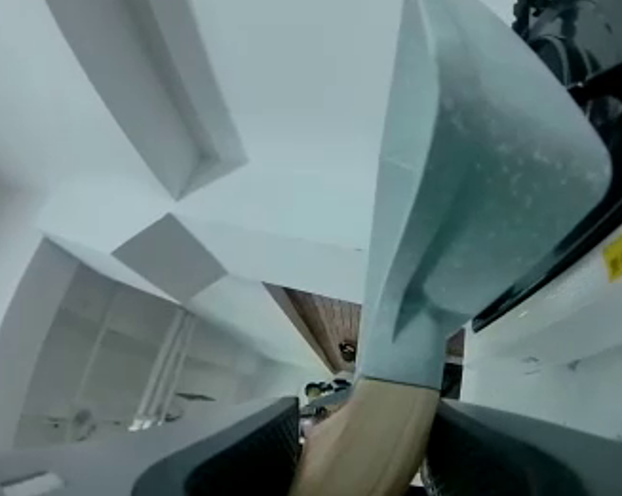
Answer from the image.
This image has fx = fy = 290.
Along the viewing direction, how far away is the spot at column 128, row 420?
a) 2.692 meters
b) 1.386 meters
a
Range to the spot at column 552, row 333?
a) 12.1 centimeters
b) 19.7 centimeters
a
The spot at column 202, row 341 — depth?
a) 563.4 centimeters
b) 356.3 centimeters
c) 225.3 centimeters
b
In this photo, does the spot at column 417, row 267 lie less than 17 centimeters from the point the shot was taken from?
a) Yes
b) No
a
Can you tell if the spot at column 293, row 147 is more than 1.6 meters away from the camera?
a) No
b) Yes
a
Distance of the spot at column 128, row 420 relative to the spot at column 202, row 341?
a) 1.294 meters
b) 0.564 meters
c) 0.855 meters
a
